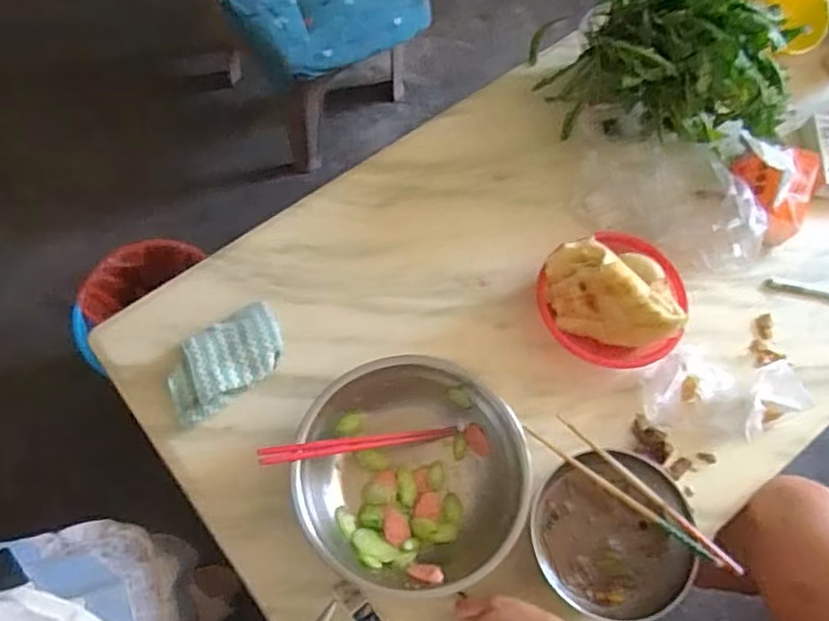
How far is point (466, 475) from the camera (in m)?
0.68
